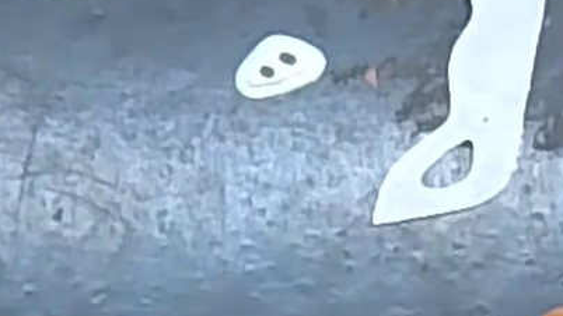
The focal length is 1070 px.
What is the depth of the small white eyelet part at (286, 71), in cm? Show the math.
Edge pixels: (235, 88), (322, 51)
True size ~ 2.7 cm
Size in pixels = sqrt((322 - 235)**2 + (88 - 51)**2) = 95 px
Depth = focal length * true size / size in pixels = 1070 * 2.7 / 95 = 30.4 cm
